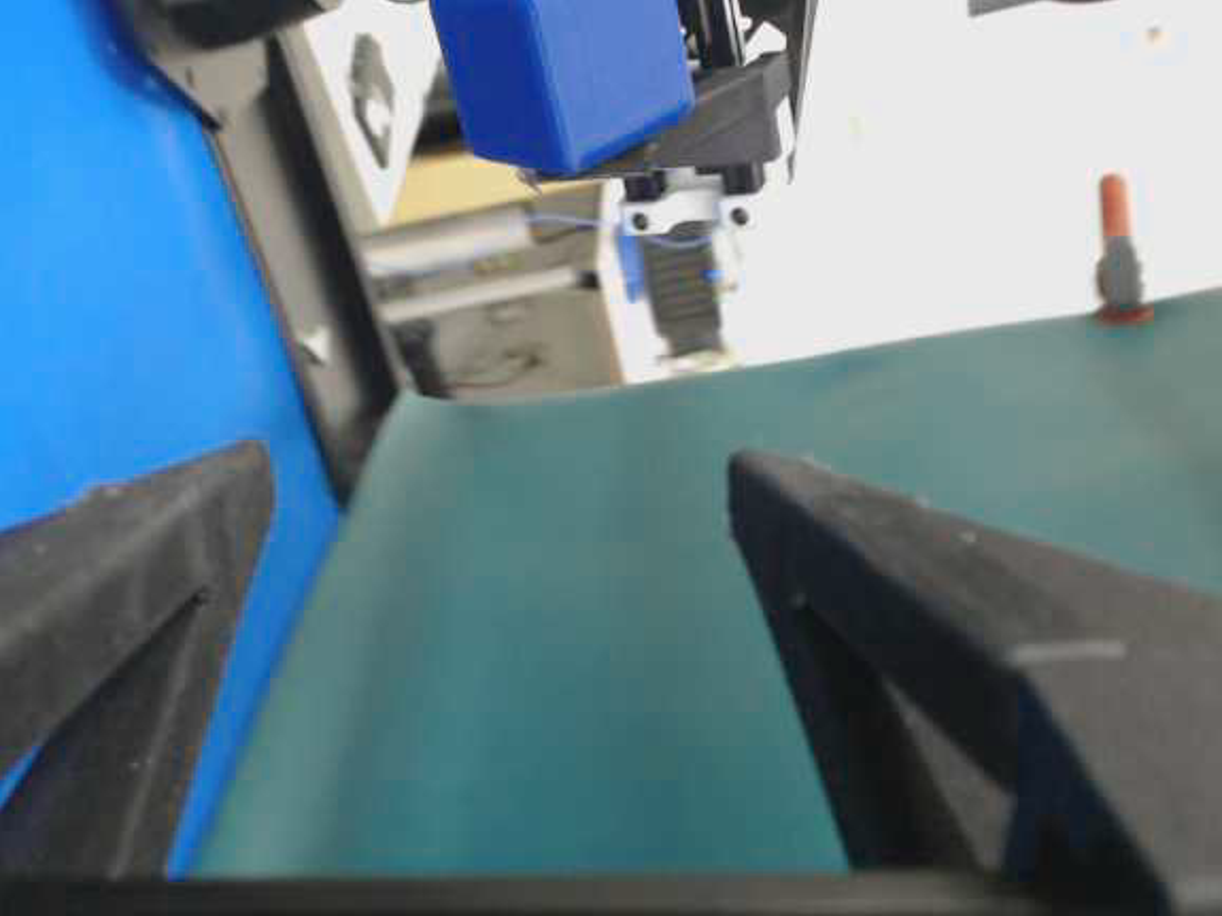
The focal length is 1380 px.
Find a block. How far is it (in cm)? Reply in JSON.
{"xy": [564, 52], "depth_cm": 28.2}
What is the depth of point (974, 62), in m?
2.894
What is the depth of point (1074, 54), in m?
2.854
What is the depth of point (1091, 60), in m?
2.850
